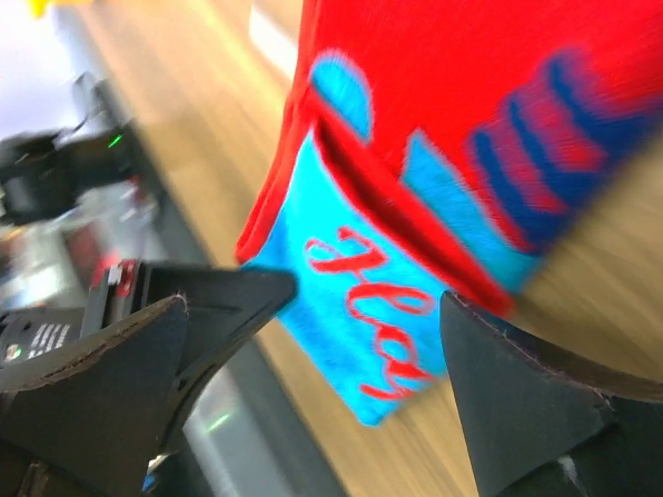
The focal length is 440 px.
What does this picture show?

A robot gripper with dark fingers is close to a red and blue piece of fabric with stitched lettering, lying on a wooden surface.

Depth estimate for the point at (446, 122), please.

Approx. 5.5 inches

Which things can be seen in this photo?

A dark gripper, a red and blue fabric item, a wooden surface, and blurry objects in the background.

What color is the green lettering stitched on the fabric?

The lettering is red, not green.

